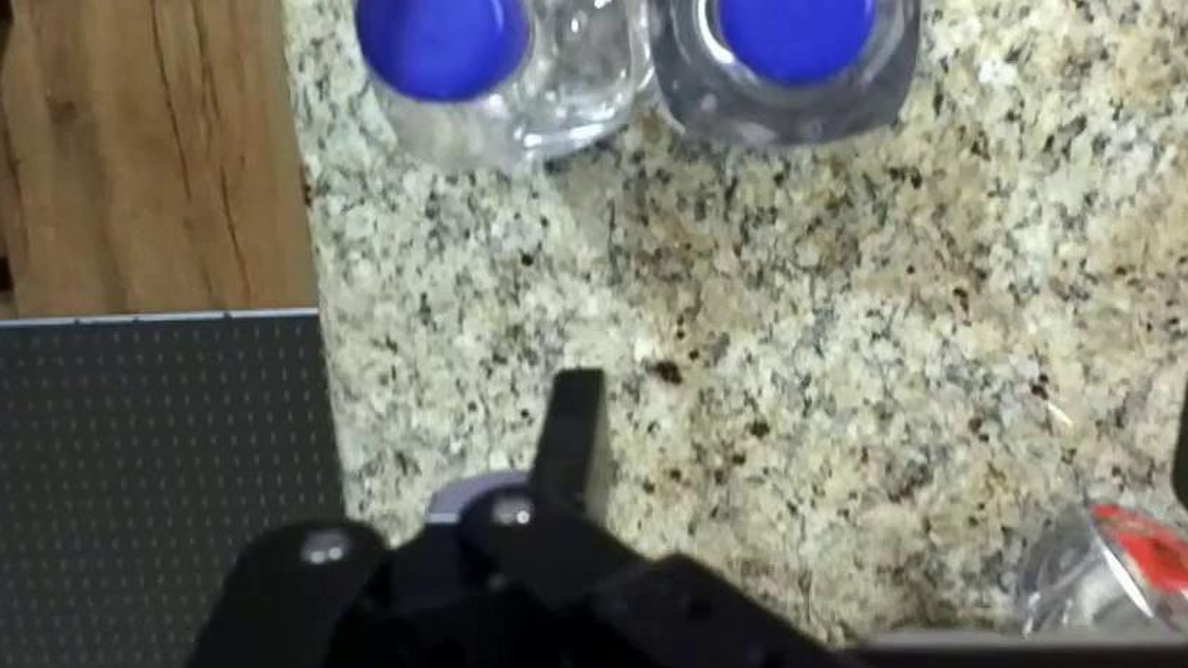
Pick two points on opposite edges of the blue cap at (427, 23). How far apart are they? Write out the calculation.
Physical size ≈ 3.2 cm
Edges: (356, 23), (526, 23)
Size in the image = 526 - 356 = 170 px
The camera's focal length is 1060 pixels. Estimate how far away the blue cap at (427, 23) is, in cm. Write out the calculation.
Depth = focal length * physical size / size in the image = 1060 * 3.2 / 170 = 20.0 cm
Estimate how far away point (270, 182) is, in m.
1.251
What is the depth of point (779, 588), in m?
0.422
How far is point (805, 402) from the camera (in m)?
0.403
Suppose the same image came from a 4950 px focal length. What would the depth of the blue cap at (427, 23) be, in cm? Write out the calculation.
Depth = focal length * physical size / size in the image = 4950 * 3.2 / 170 = 93.2 cm
